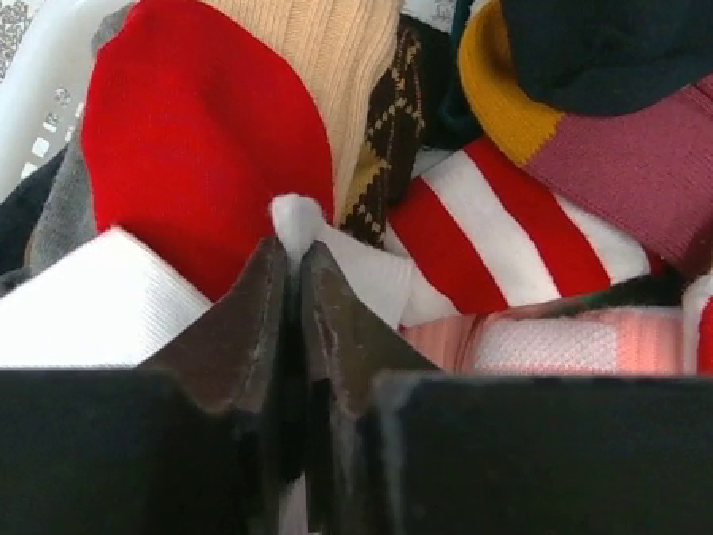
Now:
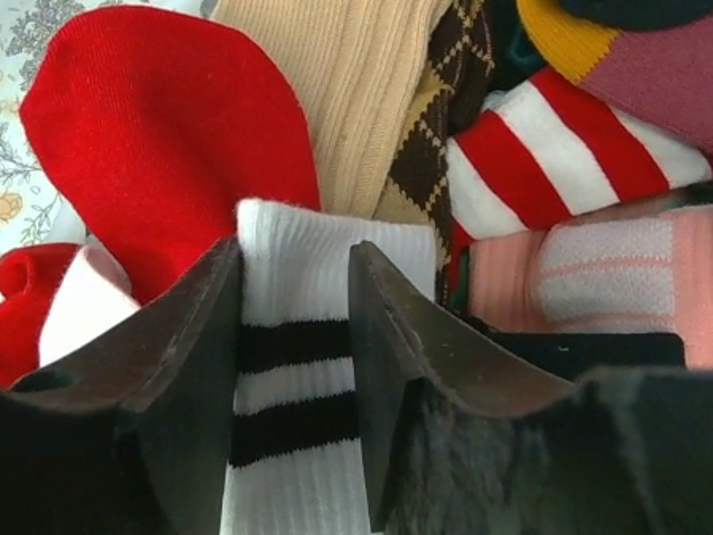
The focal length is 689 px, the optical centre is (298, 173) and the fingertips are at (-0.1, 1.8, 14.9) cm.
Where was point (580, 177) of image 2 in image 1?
[521, 270]
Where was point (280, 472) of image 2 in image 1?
out of view
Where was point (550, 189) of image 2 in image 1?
[488, 279]
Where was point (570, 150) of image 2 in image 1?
[512, 240]
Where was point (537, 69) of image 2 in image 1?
[473, 137]
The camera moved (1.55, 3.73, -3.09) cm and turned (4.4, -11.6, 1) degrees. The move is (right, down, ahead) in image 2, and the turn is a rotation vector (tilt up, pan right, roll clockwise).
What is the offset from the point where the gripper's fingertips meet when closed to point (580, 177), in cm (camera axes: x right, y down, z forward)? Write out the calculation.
In image 1: (521, 270)
Lens distortion: small
With the camera's turn undone = (521, 270) rotated by (-4.4, 11.6, -1) degrees = (696, 331)
Parallax in y = 331 - 177 = 154 px
Pixels from centre = 331 - 173 = 158 px
Depth = (focal length · move down - pixels from centre · move ahead) / parallax = (689 · 3.73 - 158 · (-3.09)) / 154 = (2569.97 - (-488.22)) / 154 = 3058.19 / 154 = 19.9 cm
Right of the camera = (x - centre x) · depth / focal length = (580 - 298) · 19.9 / 689 = 8.1 cm
Down from the camera = (y - centre y) · depth / focal length = (177 - 173) · 19.9 / 689 = 0.1 cm
From the fingertips = (right, down, depth) - fingertips = (8.1, 0.1, 19.9) - (-0.1, 1.8, 14.9) = (8.2, -1.7, 5.0) cm
Would the fingertips close on that exact spot? no
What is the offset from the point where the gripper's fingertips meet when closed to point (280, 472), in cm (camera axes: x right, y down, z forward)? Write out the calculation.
In image 1: out of view, so can't triangulate
Depth ≈ 13.5 cm
Right of the camera = (x - centre x) · depth / focal length = (280 - 298) · 13.5 / 689 = -0.4 cm
Down from the camera = (y - centre y) · depth / focal length = (472 - 173) · 13.5 / 689 = 5.9 cm
From the fingertips = (right, down, depth) - fingertips = (-0.4, 5.9, 13.5) - (-0.1, 1.8, 14.9) = (-0.3, 4.1, -1.4) cm
Would the fingertips close on that exact spot? maybe
